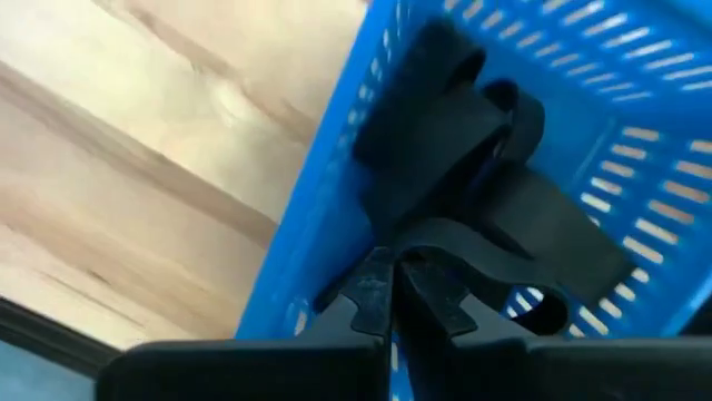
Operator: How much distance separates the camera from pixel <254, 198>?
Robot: 14.5 centimetres
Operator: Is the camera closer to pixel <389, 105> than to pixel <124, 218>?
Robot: yes
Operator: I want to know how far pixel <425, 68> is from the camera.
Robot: 11.3 centimetres
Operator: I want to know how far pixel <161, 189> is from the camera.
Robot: 14.2 centimetres
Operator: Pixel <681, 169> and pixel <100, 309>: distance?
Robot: 22.7 centimetres
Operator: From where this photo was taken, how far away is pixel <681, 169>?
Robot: 11.1 centimetres
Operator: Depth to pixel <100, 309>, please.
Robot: 15.8 centimetres
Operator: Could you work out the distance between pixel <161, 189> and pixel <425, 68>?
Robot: 11.0 centimetres
